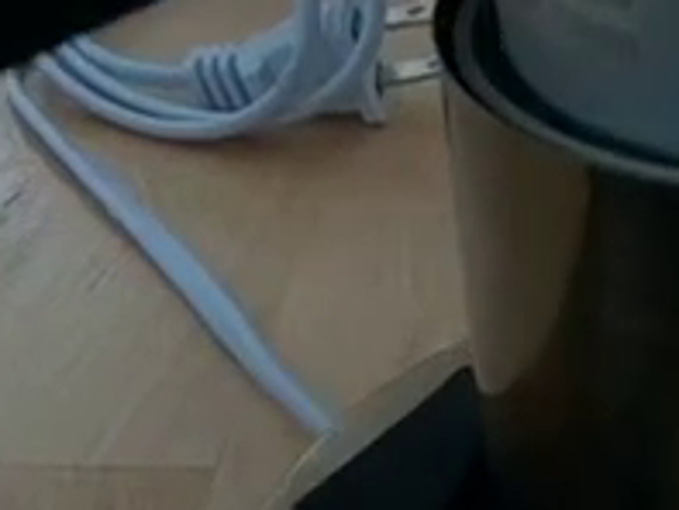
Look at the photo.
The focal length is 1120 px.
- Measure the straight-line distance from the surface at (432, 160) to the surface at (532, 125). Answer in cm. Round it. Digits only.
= 15
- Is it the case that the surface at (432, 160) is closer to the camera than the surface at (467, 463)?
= No
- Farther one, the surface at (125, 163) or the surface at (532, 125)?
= surface at (125, 163)
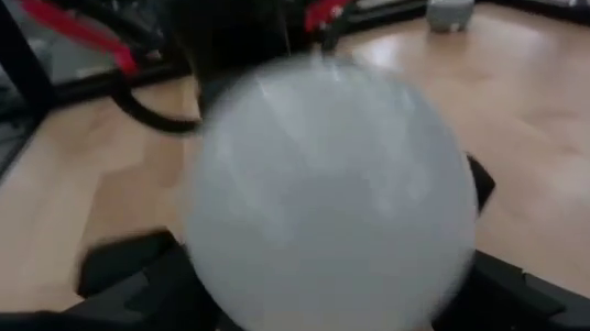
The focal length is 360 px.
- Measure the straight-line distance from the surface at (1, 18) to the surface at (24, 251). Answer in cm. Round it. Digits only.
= 33
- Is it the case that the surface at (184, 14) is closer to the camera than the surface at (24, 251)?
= Yes
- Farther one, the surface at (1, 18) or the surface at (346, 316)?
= surface at (1, 18)
